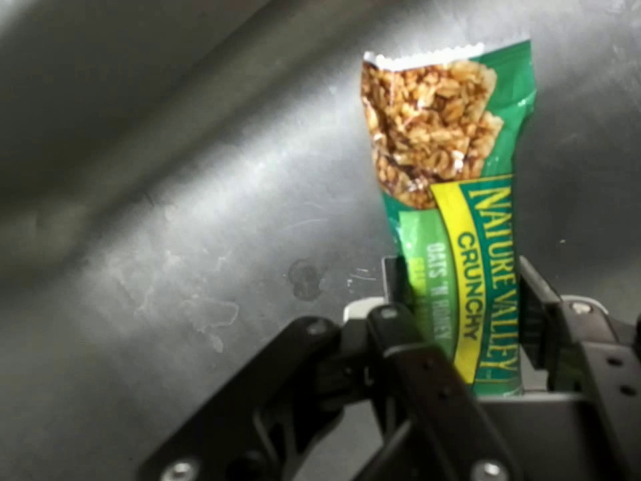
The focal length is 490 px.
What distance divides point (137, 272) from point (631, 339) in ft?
0.851

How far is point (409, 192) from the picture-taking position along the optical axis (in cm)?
13.9

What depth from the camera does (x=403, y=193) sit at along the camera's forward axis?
5.52 inches

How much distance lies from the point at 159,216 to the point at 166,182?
0.022 m

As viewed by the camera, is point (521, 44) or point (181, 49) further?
point (181, 49)

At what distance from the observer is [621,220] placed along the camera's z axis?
0.678ft

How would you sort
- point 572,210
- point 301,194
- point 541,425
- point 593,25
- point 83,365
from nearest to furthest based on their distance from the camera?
point 541,425 < point 593,25 < point 572,210 < point 301,194 < point 83,365

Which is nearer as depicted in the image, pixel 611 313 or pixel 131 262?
pixel 611 313

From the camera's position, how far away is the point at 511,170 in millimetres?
134

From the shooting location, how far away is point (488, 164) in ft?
0.435

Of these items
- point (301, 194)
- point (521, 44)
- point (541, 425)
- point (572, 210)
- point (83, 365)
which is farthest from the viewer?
point (83, 365)

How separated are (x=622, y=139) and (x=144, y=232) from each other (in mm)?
249

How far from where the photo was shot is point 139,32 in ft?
0.562

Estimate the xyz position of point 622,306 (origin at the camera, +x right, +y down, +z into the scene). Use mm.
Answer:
(143, 31, 219)

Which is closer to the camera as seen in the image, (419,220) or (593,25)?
(419,220)

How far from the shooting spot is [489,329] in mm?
145

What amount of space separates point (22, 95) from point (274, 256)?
0.136 meters

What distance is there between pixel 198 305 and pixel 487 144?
212mm

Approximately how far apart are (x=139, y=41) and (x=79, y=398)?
0.191 meters

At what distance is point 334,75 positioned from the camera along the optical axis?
22.8 cm

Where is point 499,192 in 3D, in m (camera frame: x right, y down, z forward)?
(0.051, -0.014, 0.134)

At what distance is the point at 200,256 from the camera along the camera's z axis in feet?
0.933

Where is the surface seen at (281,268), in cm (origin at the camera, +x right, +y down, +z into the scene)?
(-2.1, 1.6, 27.2)
